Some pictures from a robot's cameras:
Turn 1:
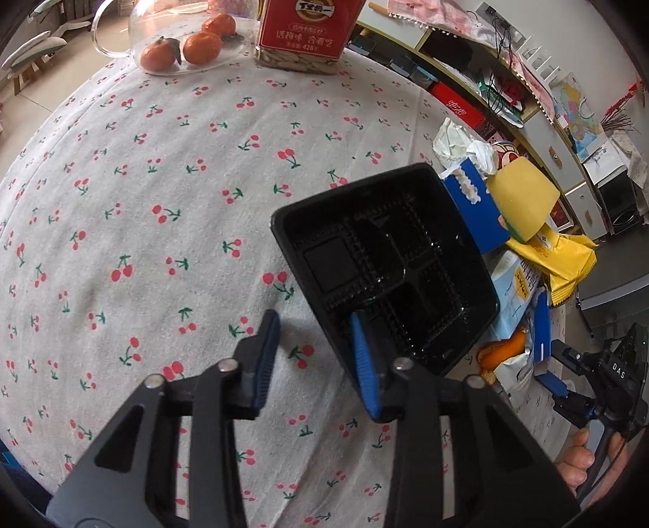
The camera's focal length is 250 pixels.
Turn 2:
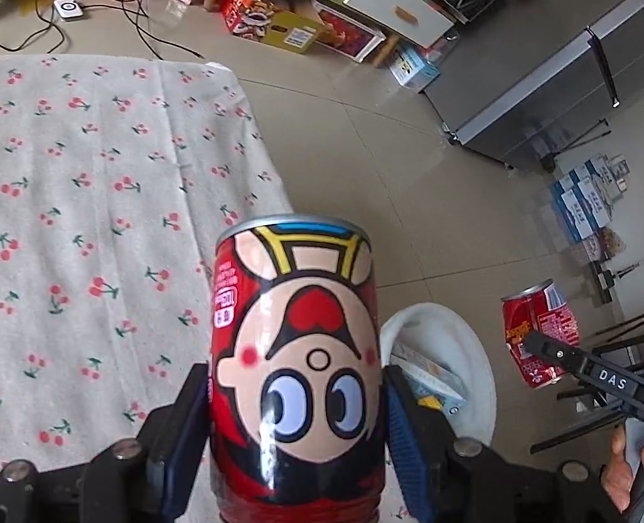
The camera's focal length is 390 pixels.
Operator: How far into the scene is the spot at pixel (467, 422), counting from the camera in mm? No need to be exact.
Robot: around 403 millimeters
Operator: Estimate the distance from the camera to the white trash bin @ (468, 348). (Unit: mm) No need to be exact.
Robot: around 422 millimeters
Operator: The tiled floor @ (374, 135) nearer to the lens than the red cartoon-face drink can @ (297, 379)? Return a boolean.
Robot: false
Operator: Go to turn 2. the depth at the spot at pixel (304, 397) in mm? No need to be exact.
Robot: around 85 millimeters
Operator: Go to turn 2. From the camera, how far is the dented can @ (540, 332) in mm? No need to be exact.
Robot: around 264 millimeters
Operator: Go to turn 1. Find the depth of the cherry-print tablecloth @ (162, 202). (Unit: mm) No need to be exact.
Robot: around 127 millimeters
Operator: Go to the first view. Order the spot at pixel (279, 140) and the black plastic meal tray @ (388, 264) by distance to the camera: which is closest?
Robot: the black plastic meal tray @ (388, 264)
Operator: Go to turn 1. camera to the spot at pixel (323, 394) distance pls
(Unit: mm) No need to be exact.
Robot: around 119 millimeters
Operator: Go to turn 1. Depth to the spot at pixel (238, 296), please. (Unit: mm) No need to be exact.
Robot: around 124 millimeters
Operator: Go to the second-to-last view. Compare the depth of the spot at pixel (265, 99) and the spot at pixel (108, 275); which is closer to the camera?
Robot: the spot at pixel (108, 275)
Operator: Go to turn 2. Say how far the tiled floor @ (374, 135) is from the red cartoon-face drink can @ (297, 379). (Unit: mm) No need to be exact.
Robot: around 1155 millimeters
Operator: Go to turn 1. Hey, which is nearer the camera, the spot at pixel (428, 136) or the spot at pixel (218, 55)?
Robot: the spot at pixel (218, 55)
